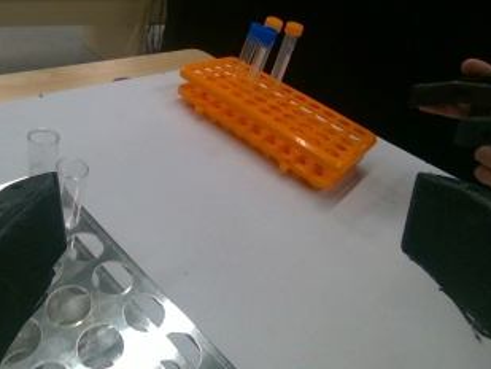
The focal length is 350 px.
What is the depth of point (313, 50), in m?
1.155
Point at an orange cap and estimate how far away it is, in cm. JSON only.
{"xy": [294, 27], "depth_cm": 42.6}
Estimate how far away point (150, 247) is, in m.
0.277
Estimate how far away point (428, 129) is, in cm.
97.0
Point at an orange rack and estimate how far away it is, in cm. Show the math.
Position in the image: (299, 132)
Opposite edges: (180, 70), (351, 165)
Apparent size = √((351 − 180)² + (165 − 70)²) = 196 px
True size ≈ 23.8 cm
Distance = focal length × true size / apparent size = 350 × 23.8 / 196 = 42.5 cm
